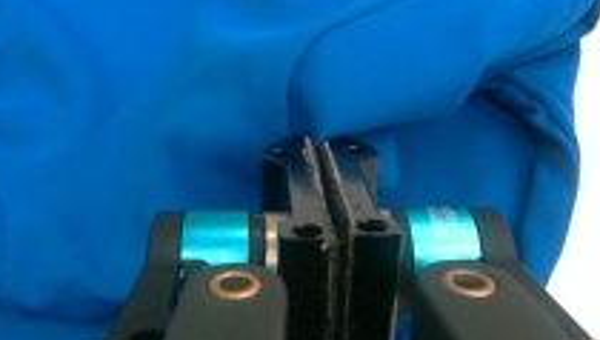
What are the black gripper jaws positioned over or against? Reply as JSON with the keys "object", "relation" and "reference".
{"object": "black gripper jaws", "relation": "over", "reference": "blue fabric"}

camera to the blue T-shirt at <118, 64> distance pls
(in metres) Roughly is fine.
The blue T-shirt at <118, 64> has a depth from the camera of 0.17 metres.

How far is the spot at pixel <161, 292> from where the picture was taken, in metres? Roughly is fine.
Relative to the camera, the spot at pixel <161, 292> sits at a depth of 0.08 metres.

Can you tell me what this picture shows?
It shows a black gripper with teal cylindrical parts in front of a piece of folded, wrinkled blue fabric, with a bit of white background at the right.

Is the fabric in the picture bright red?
No, the fabric is blue.

